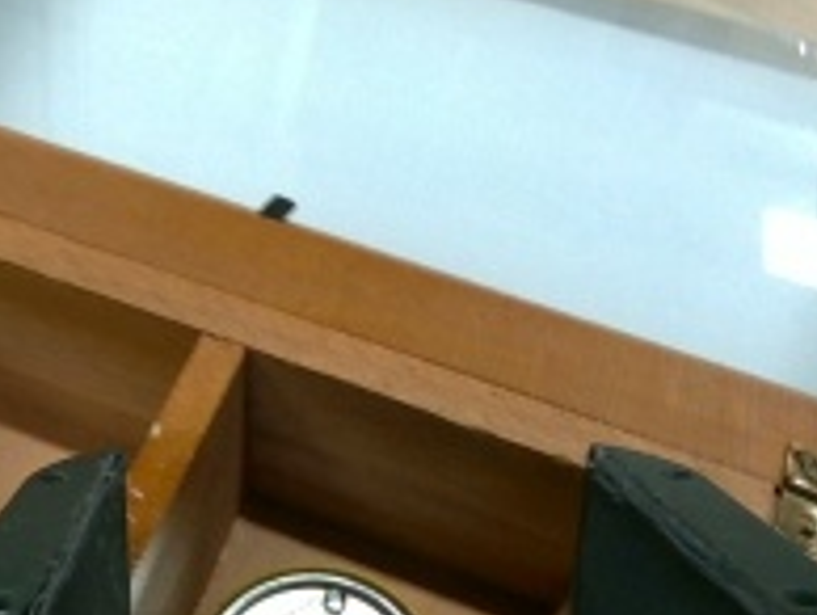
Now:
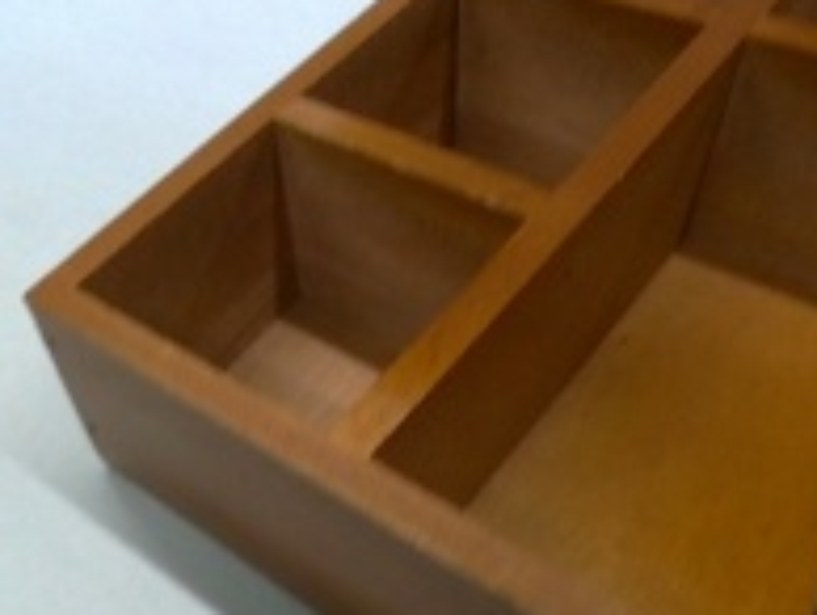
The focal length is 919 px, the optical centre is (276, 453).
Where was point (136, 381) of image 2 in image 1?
out of view
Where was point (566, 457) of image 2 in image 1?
out of view
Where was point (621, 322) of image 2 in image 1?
out of view
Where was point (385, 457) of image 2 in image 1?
out of view
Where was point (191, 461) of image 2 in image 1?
out of view
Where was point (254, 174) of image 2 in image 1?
out of view
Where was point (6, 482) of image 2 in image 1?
out of view
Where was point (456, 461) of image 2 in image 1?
out of view
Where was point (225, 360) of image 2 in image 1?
out of view
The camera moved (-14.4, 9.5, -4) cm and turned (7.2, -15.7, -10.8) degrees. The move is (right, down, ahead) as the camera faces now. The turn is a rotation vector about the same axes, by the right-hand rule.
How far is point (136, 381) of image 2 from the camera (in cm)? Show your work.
In image 1: out of view, so can't triangulate
Estimated depth ≈ 14.7 cm
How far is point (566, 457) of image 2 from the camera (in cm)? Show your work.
In image 1: out of view, so can't triangulate
Estimated depth ≈ 18.0 cm
